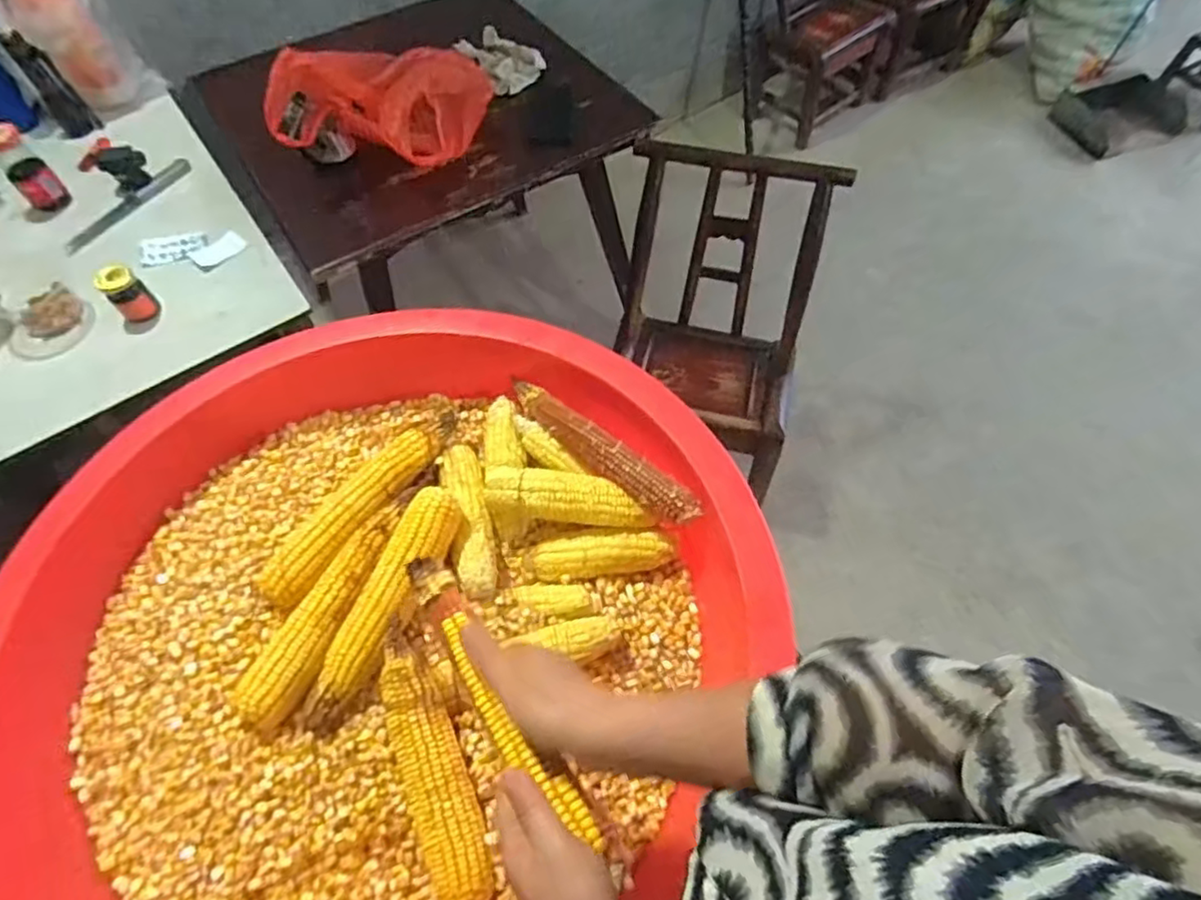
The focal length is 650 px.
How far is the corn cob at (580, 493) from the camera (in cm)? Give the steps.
Edges: (484, 499), (654, 518)
True size ≈ 17.5 cm
Size in the image = √((654 − 484)² + (518 − 499)²) = 171 px
Depth = focal length × true size ÷ size in the image = 650 × 17.5 ÷ 171 = 66.5 cm
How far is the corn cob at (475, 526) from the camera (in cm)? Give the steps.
Edges: (457, 444), (482, 599)
True size ≈ 16.2 cm
Size in the image = √((482 − 457)² + (599 − 444)²) = 157 px
Depth = focal length × true size ÷ size in the image = 650 × 16.2 ÷ 157 = 67.1 cm
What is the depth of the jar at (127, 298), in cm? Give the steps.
Edges: (104, 267), (151, 320)
True size ≈ 9.9 cm
Size in the image = √((151 − 104)² + (320 − 267)²) = 71 px
Depth = focal length × true size ÷ size in the image = 650 × 9.9 ÷ 71 = 90.6 cm
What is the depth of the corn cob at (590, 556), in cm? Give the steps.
Edges: (522, 562), (675, 547)
True size ≈ 15.7 cm
Size in the image = √((675 − 522)² + (562 − 547)²) = 154 px
Depth = focal length × true size ÷ size in the image = 650 × 15.7 ÷ 154 = 66.3 cm
